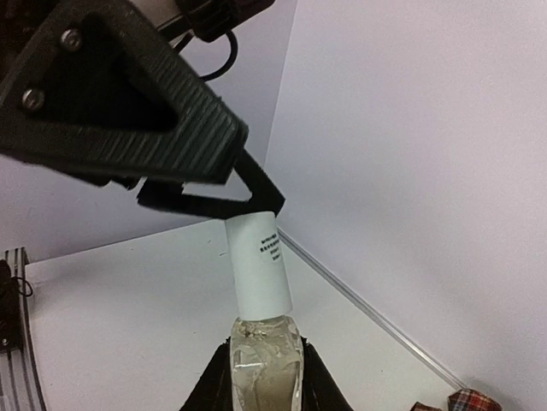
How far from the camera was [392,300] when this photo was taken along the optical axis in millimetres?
652

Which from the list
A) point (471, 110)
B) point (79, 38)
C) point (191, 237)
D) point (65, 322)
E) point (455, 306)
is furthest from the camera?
point (191, 237)

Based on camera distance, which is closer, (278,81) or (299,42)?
(299,42)

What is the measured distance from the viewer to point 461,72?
0.436 meters

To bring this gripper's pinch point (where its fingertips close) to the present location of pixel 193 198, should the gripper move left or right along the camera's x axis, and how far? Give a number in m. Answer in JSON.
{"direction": "left", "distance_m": 0.038}

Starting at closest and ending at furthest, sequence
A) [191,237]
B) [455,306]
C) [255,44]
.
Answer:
[455,306] → [255,44] → [191,237]

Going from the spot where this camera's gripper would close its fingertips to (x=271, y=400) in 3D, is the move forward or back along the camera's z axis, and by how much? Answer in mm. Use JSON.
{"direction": "back", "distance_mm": 26}

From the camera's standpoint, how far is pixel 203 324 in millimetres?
568

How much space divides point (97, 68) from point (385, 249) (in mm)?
683

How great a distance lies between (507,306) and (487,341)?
3.73 inches

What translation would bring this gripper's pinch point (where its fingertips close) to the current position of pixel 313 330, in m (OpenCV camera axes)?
(0.099, 0.223, 0.514)

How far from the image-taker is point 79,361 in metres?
0.415

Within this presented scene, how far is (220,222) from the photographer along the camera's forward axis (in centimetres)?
90.0

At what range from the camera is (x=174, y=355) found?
1.602 ft

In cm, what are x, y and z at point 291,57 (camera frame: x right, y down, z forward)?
(7.0, -42.4, 77.2)

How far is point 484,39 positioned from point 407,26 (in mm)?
172

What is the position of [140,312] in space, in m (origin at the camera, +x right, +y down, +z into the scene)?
(-0.267, 0.223, 0.554)

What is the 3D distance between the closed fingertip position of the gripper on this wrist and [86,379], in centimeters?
50.7

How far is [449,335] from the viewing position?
1.755 feet

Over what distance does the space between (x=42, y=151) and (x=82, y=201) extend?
2.278 ft

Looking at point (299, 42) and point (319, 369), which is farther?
point (299, 42)

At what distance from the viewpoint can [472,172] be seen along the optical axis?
46.6 centimetres

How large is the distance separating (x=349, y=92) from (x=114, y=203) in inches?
25.68

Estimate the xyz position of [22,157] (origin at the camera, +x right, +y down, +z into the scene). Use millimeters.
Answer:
(-71, -14, 64)

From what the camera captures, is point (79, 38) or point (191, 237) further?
point (191, 237)

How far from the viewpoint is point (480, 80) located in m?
0.412

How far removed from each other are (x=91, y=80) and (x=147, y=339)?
0.553 m
